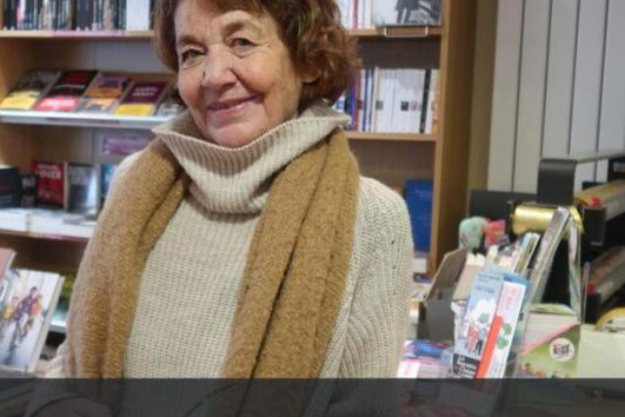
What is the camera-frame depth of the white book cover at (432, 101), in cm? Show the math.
Edges: (434, 69), (429, 133)
True span across the line of sight ≈ 24.4 cm
Apparent span = √((434 − 429)² + (133 − 69)²) = 64 px
Focal length ≈ 880 px
Distance from the camera = focal length × true span / apparent span = 880 × 24.4 / 64 = 335.5 cm
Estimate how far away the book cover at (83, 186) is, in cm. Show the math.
Edges: (83, 163), (83, 214)
True span across the line of sight ≈ 24.4 cm
Apparent span = 214 − 163 = 51 px
Distance from the camera = focal length × true span / apparent span = 880 × 24.4 / 51 = 421.0 cm
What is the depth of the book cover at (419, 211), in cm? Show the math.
Edges: (418, 178), (415, 250)
True span across the line of sight ≈ 28.6 cm
Apparent span = √((418 − 415)² + (250 − 178)²) = 72 px
Distance from the camera = focal length × true span / apparent span = 880 × 28.6 / 72 = 349.6 cm
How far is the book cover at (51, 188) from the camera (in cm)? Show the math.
Edges: (49, 162), (49, 208)
True span across the line of sight ≈ 22.6 cm
Apparent span = 208 − 162 = 46 px
Distance from the camera = focal length × true span / apparent span = 880 × 22.6 / 46 = 432.3 cm
